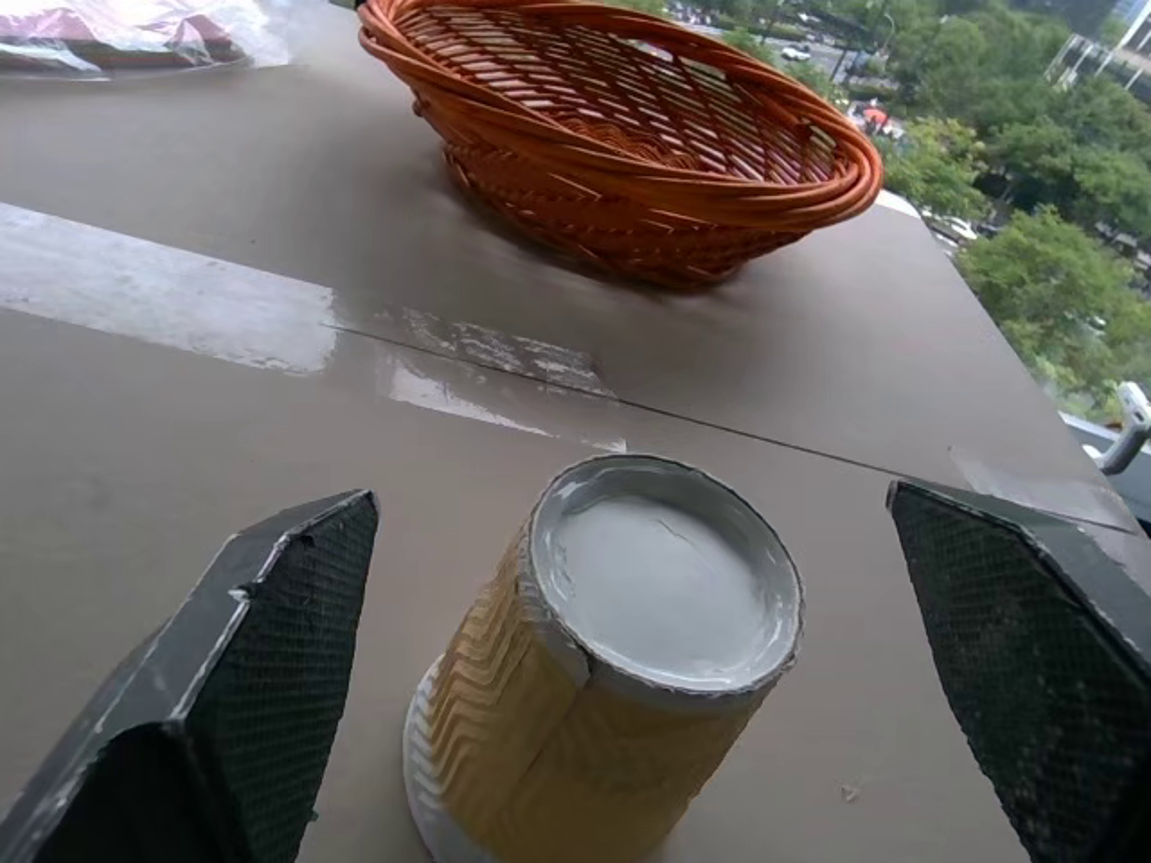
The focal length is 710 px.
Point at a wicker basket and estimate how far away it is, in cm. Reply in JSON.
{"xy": [689, 121], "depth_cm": 43.3}
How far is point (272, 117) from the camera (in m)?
0.36
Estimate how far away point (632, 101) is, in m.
0.44
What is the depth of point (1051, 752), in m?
0.07
